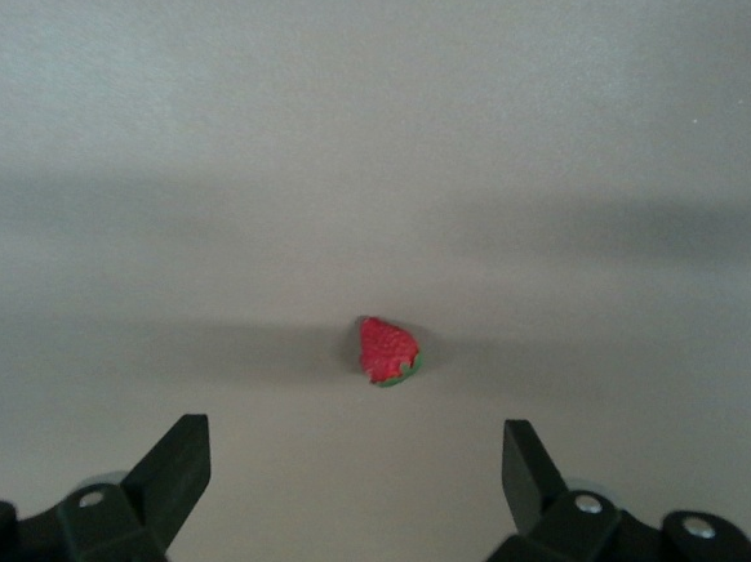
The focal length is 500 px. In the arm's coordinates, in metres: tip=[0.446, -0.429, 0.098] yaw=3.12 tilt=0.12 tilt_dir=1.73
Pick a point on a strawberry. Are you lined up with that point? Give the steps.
Strawberry: at (391, 358)
Going straight down, the gripper lands at: (364, 343)
Gap right in the picture ≈ 0.013 m
Gap up in the picture ≈ -0.006 m
Picture right, in the arm's axes = (cos(yaw), sin(yaw)) = (cos(3.12), sin(3.12)) = (-1.000, 0.022)
Picture up, in the arm's axes = (-sin(yaw), cos(yaw)) = (-0.022, -1.000)
Move = gap right × picture right + gap up × picture up = 0.013 × (-1.000, 0.022) + (-0.006) × (-0.022, -1.000) = (-0.013, 0.006) m
Target = tip + move = (0.446, -0.429) + (-0.013, 0.006) = (0.433, -0.423) m
Distance to move = √((-0.013)² + 0.006²) = 0.014 m
Lined up (within 0.02 m)? 0.014 < 0.02, so yes
